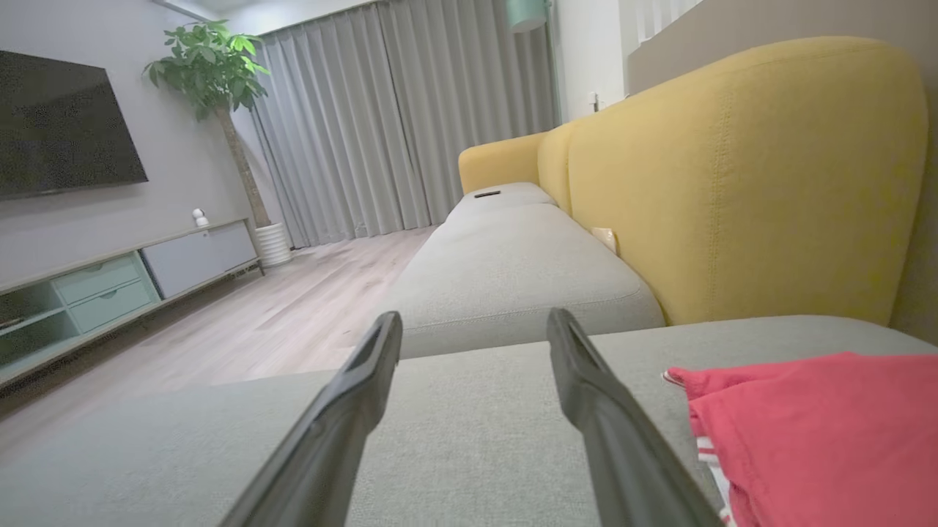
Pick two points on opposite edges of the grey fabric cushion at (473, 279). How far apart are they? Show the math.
True size: about 50.2 cm
Edge pixels: (390, 290), (623, 261)
Apparent size = sqrt((623 - 390)^2 + (290 - 261)^2) = 235 px
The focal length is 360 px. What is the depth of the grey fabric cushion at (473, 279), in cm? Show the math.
Distance from the camera = focal length * true size / apparent size = 360 * 50.2 / 235 = 76.9 cm
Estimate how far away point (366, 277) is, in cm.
235.3
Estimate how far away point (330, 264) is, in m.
2.991
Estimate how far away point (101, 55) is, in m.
2.178
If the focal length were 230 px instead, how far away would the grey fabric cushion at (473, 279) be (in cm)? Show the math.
Distance from the camera = focal length * true size / apparent size = 230 * 50.2 / 235 = 49.1 cm
